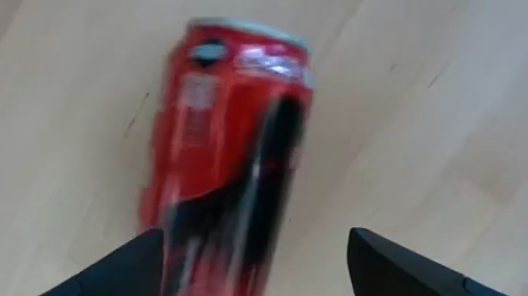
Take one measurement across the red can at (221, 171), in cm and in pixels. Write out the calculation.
Real size: about 5.5 cm
Edge pixels: (152, 157), (288, 186)
Apparent size = sqrt((288 - 152)^2 + (186 - 157)^2) = 139 px
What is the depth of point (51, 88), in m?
0.192
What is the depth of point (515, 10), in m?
0.201
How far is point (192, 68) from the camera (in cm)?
14.0
